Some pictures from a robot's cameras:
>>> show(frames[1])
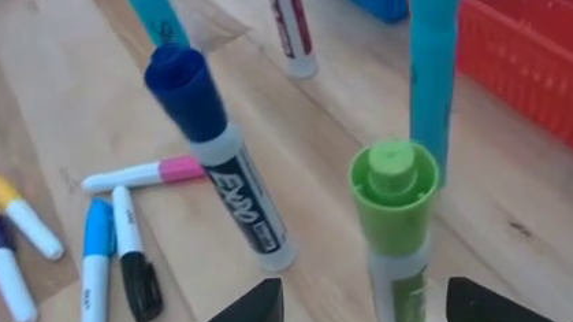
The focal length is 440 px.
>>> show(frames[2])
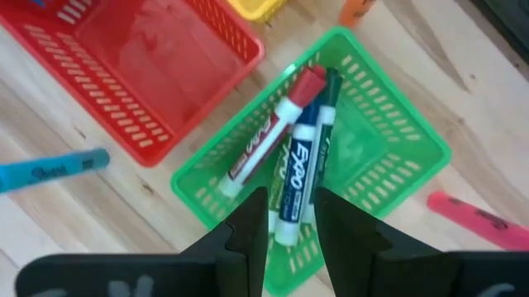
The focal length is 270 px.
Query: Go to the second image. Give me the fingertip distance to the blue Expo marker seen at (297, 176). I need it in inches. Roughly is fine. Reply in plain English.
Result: Looks like 3 inches.
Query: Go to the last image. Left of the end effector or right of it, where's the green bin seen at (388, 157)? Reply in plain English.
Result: Hmm, right.
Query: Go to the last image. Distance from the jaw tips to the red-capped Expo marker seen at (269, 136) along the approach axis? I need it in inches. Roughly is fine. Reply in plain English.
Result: It's 3 inches.
